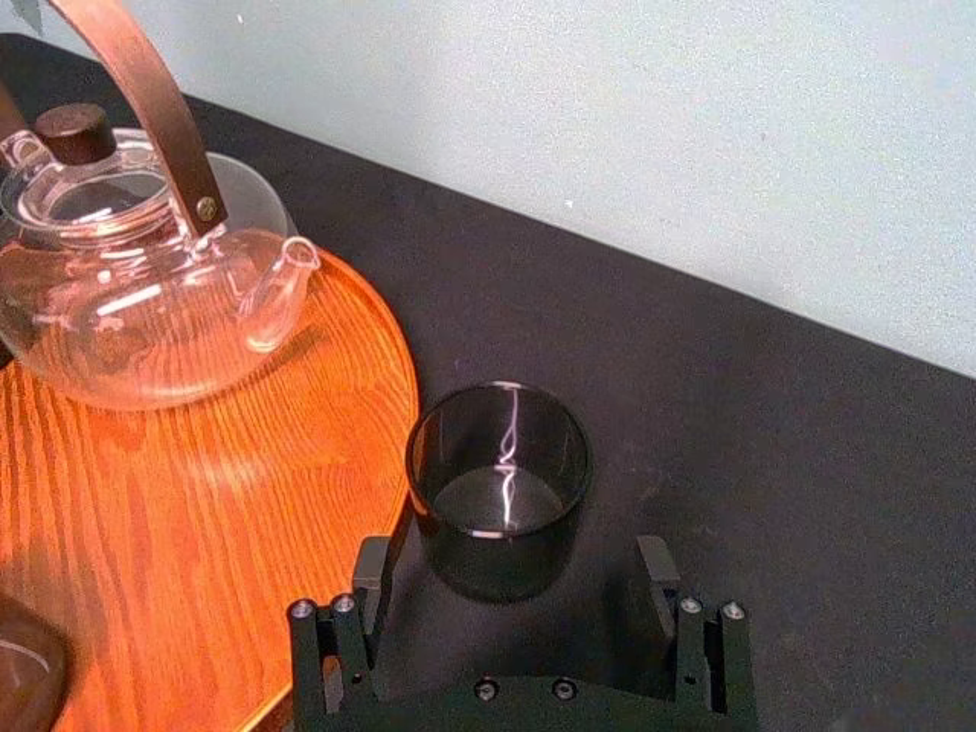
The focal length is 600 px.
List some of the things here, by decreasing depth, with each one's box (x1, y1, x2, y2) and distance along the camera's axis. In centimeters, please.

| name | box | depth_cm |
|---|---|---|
| dark glass cup | [406, 381, 592, 602] | 26.7 |
| glass teapot | [0, 0, 319, 410] | 24.8 |
| round wooden tray | [0, 255, 418, 730] | 24.4 |

